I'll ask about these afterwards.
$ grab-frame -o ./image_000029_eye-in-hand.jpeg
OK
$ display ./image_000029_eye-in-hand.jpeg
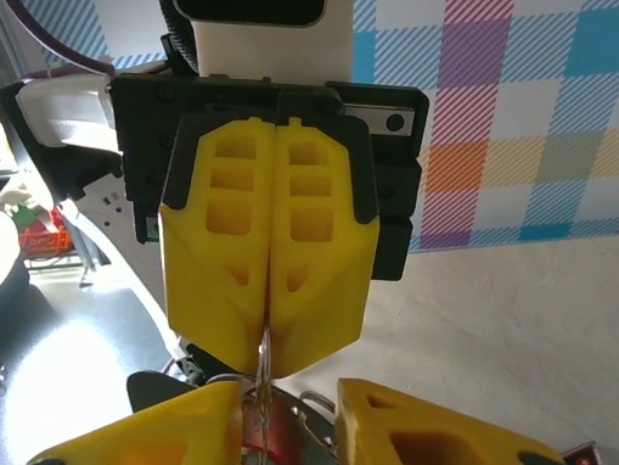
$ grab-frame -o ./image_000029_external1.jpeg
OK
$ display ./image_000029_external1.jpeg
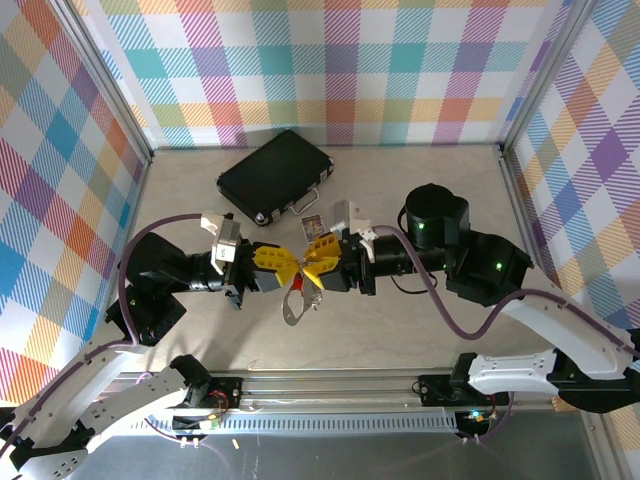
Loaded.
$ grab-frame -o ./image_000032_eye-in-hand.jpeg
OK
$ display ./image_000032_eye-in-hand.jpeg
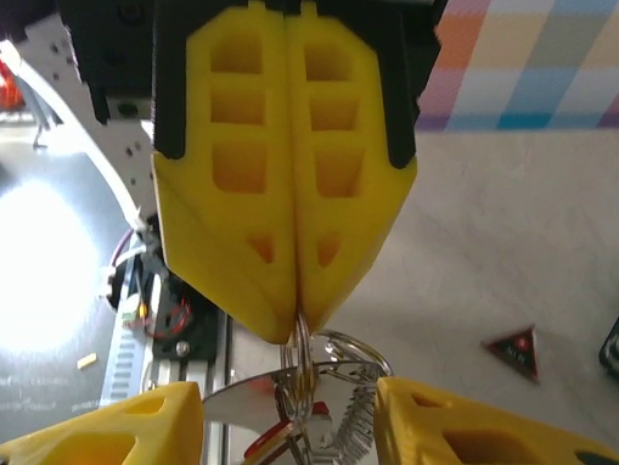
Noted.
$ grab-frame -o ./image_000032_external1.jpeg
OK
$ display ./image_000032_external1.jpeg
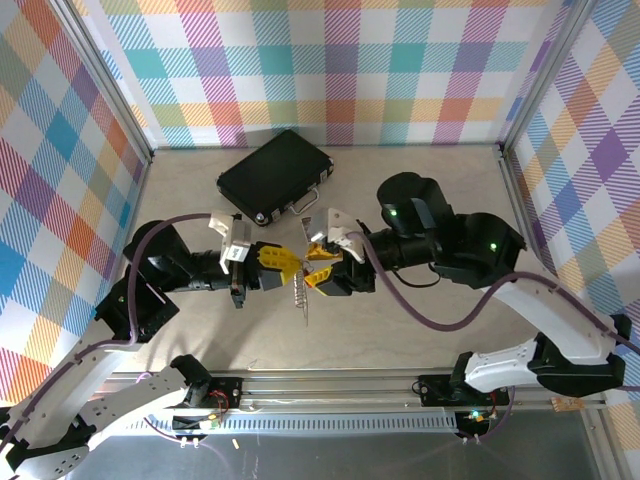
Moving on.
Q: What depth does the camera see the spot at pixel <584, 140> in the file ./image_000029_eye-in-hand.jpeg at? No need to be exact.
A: Approx. 75 cm.
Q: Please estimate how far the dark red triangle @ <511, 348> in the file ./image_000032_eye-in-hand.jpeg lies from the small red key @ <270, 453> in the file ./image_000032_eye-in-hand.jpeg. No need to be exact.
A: Approx. 50 cm.
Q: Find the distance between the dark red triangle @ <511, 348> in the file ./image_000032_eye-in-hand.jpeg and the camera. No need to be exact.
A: Approx. 54 cm.
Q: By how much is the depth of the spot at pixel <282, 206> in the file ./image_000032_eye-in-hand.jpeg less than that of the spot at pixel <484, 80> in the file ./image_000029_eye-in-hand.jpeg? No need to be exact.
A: 59 cm.
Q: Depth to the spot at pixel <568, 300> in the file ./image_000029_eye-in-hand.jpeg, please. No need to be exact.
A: Approx. 69 cm.
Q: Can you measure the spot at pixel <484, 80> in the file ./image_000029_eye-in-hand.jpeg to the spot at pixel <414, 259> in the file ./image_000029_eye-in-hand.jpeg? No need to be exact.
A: Approx. 28 cm.
